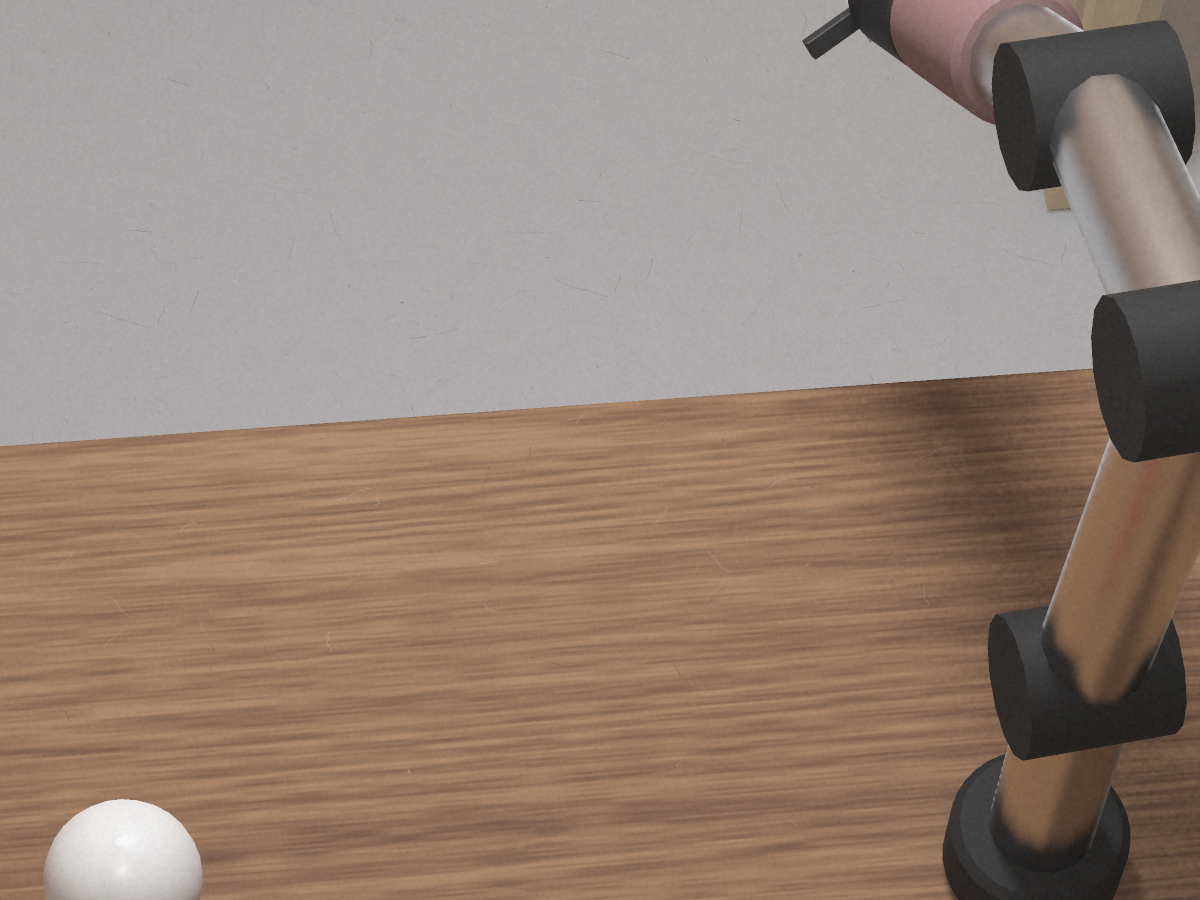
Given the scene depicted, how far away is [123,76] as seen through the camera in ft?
10.376

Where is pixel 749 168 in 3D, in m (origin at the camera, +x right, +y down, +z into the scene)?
(0.111, -0.210, 3.145)

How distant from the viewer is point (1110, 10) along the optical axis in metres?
2.939

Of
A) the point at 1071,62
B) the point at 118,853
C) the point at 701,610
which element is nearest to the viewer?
the point at 1071,62

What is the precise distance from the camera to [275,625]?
1.887 meters

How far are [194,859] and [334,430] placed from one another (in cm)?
25.6

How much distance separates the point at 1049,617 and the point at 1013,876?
0.181 m

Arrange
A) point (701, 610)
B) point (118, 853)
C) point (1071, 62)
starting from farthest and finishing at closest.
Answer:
1. point (701, 610)
2. point (118, 853)
3. point (1071, 62)

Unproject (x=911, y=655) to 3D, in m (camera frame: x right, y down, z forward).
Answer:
(0.140, 0.092, 1.895)

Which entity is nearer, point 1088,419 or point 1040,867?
point 1040,867

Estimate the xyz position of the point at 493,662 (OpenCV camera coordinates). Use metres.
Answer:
(-0.047, 0.095, 1.882)

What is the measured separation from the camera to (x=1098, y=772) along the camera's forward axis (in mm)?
1730

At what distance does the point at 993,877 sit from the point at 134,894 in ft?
1.193

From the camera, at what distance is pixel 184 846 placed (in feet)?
5.790

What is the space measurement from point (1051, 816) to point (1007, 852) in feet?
0.157

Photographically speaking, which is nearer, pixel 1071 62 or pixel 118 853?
pixel 1071 62

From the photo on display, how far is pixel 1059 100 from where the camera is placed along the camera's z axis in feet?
5.357

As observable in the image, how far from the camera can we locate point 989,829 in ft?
5.935

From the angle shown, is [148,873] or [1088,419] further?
[1088,419]

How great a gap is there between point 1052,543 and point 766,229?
1.205m

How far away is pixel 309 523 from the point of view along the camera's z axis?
1.917 metres

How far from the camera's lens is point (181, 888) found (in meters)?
1.757

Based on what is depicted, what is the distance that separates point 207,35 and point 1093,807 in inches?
62.34
